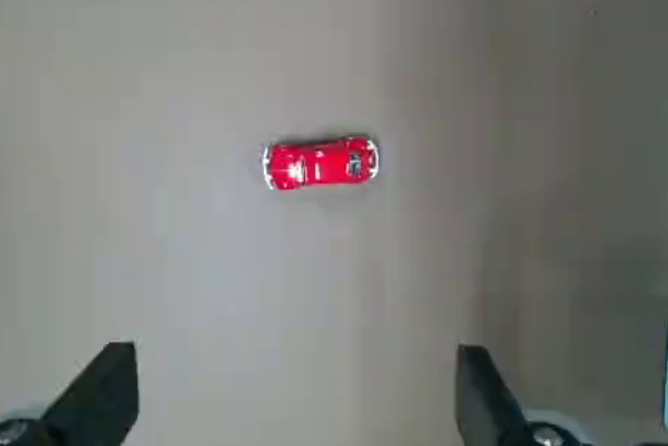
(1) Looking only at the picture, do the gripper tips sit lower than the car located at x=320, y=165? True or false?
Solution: True.
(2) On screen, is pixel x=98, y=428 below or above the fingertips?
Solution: Below.
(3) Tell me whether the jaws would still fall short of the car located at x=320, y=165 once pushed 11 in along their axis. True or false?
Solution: True.
